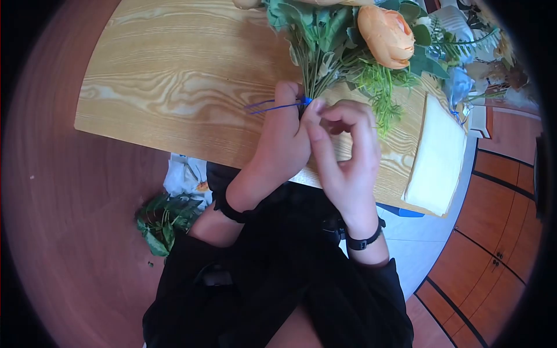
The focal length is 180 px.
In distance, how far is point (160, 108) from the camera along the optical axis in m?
0.26

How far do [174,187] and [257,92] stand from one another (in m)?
0.86

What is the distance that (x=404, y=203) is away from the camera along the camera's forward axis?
34.8 cm

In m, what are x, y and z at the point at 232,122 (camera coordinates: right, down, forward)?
(-0.068, -0.091, 0.274)

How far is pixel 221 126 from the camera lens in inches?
10.85

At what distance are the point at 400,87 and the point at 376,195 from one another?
0.796 ft

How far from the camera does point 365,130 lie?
0.15 meters

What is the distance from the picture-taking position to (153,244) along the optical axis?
72.3cm

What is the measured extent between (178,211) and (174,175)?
20.3cm

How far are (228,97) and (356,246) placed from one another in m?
0.32

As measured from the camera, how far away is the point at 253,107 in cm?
23.5

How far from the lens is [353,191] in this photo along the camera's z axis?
0.19 meters

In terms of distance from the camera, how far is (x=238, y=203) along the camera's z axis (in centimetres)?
24.6

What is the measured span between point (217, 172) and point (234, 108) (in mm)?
254

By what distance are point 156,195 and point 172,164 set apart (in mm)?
213

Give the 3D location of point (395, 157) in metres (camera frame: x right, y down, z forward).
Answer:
(0.255, -0.044, 0.316)

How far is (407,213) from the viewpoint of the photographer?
696 mm

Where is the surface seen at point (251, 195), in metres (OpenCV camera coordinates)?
(-0.032, 0.023, 0.240)
